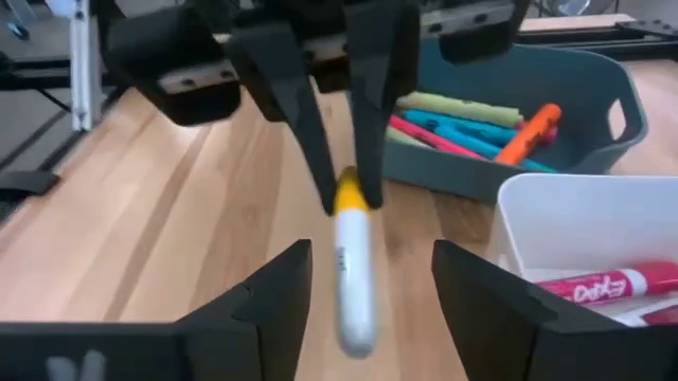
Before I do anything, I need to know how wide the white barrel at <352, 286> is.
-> 1.1 centimeters.
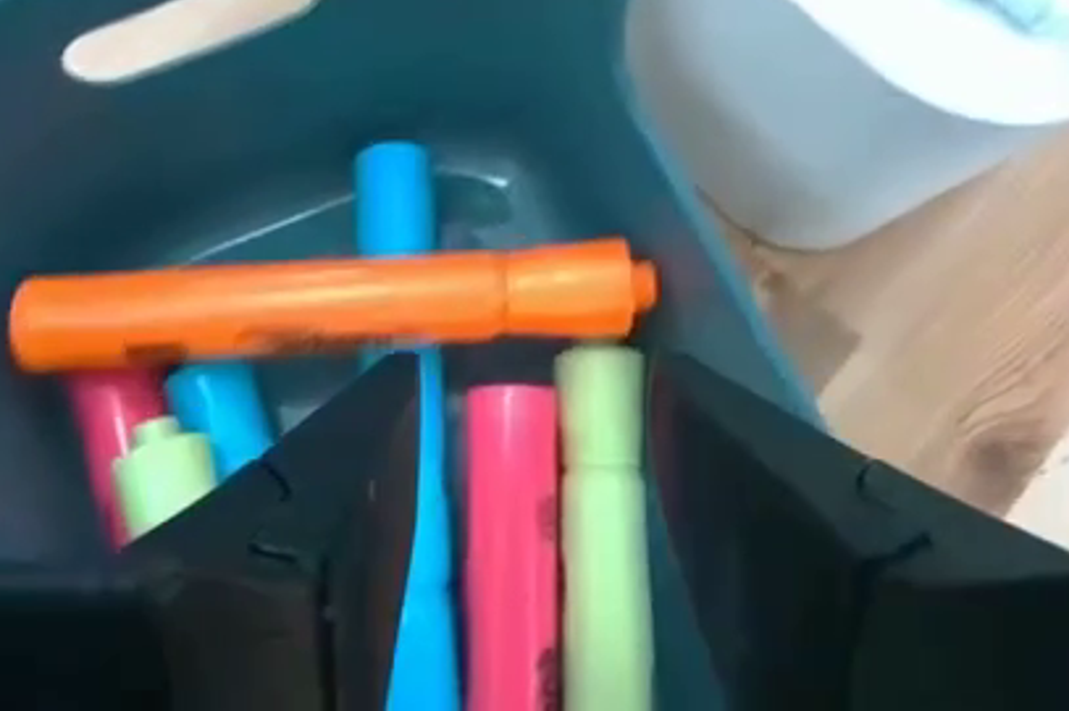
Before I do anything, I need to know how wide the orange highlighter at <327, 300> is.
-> 1.6 centimeters.
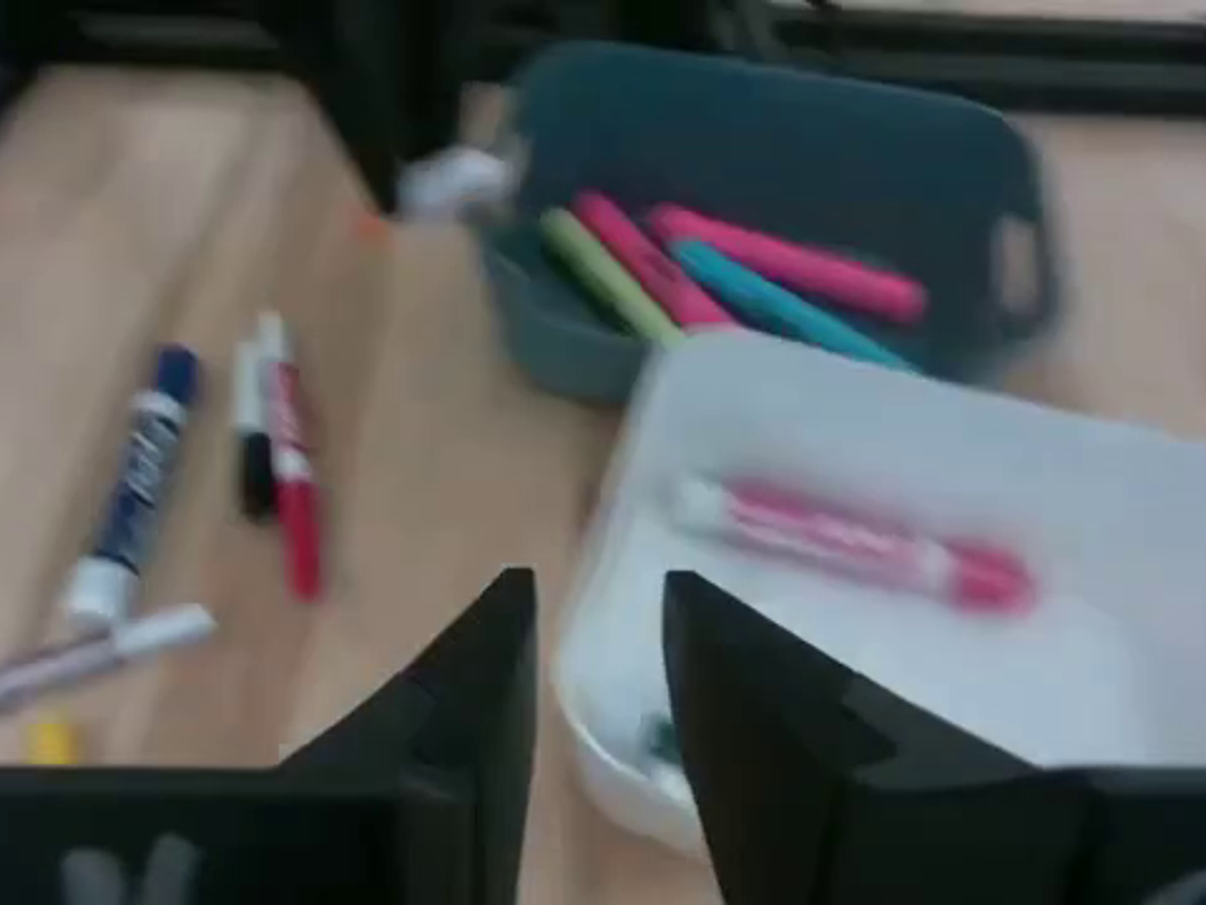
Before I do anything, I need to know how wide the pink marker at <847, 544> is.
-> 2.3 centimeters.
